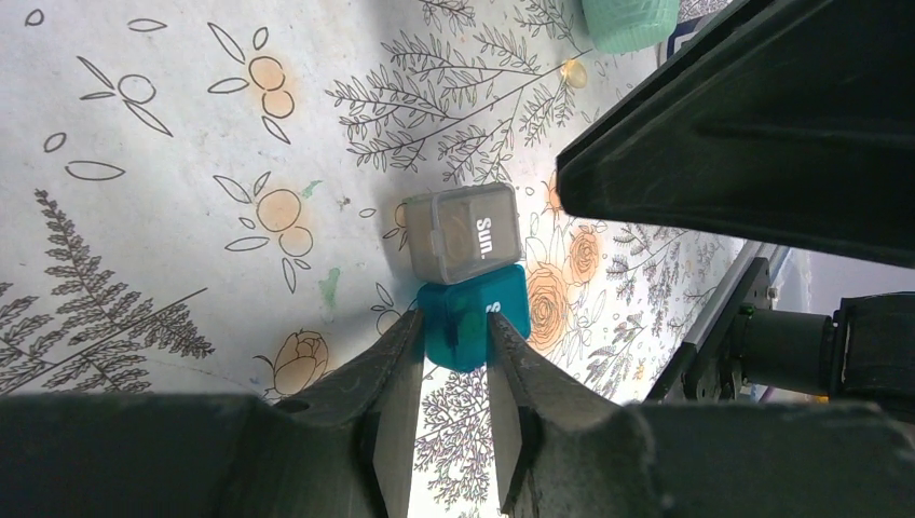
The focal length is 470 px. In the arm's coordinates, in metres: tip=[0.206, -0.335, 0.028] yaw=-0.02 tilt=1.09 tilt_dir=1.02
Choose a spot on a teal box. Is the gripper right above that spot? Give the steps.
Teal box: at (455, 304)
Where the gripper would land: (452, 322)
Gap right in the picture ≈ -0.004 m
Gap up in the picture ≈ 0.006 m
Picture right, in the arm's axes = (cos(yaw), sin(yaw)) = (cos(-0.02), sin(-0.02)) = (1.000, -0.020)
Picture up, in the arm's axes = (-sin(yaw), cos(yaw)) = (0.020, 1.000)
Move = gap right · picture right + gap up · picture up = -0.004 · (1.000, -0.020) + 0.006 · (0.020, 1.000) = (-0.004, 0.006) m
Goal = tip + move = (0.206, -0.335) + (-0.004, 0.006) = (0.202, -0.329) m
Length of the move = √((-0.004)² + 0.006²) = 0.007 m
Lined up (within 0.02 m)? 0.007 < 0.02, so yes
